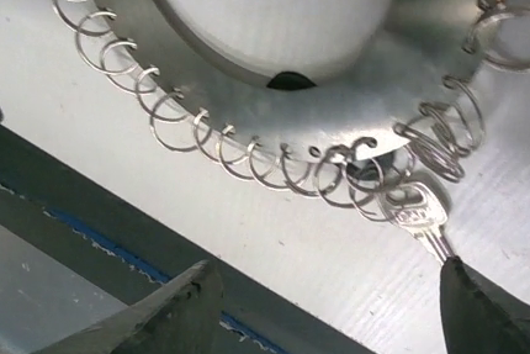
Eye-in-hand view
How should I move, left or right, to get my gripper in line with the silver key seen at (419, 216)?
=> right
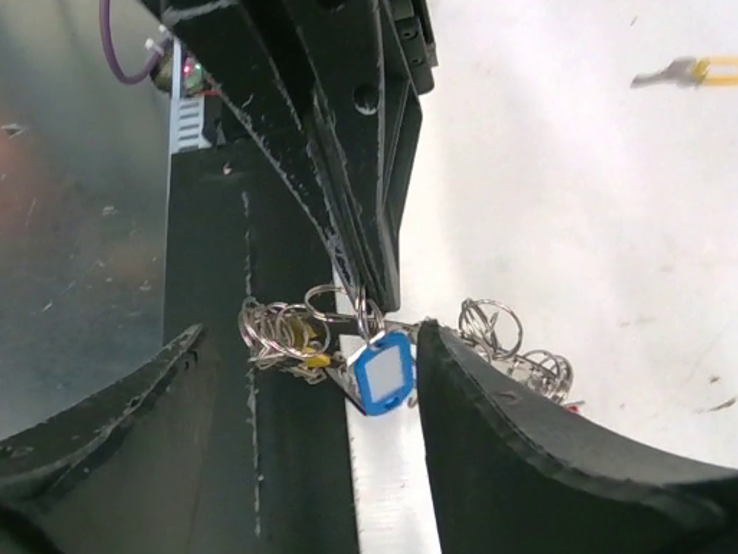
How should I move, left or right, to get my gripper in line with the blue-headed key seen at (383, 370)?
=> right
